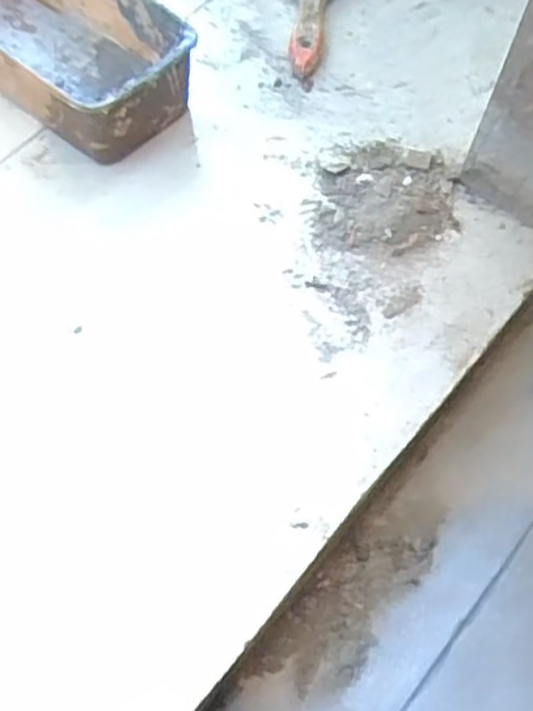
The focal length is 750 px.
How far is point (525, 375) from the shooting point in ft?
1.88

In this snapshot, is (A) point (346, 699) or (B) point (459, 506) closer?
(A) point (346, 699)

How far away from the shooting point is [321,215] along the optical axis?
573mm

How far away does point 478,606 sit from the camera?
1.614 feet

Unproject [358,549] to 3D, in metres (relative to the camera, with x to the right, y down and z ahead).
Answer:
(0.061, 0.131, 0.504)

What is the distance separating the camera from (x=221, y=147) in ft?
2.01

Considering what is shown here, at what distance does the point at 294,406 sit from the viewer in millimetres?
496

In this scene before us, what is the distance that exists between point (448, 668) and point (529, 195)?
0.33 metres

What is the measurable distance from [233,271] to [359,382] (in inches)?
4.93

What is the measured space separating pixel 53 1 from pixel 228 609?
0.56m

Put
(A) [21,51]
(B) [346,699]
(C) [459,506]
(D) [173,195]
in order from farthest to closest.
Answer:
(A) [21,51] > (D) [173,195] > (C) [459,506] > (B) [346,699]

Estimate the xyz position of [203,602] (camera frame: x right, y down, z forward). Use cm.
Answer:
(-3.7, 14.7, 43.7)

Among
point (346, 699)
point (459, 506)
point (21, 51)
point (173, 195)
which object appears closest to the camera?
point (346, 699)

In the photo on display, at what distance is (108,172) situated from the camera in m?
0.59

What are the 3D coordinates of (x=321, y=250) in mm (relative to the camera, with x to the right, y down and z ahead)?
(40, -77, 558)

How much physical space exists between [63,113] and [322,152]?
0.20 m

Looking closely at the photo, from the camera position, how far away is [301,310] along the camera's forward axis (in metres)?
0.53

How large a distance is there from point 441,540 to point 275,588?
135 mm

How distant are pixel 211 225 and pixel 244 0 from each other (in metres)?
0.26

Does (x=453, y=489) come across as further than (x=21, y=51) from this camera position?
No

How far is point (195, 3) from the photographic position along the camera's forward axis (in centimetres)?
68.7

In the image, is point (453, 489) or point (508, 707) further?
point (453, 489)

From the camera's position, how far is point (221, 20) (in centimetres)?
67.4
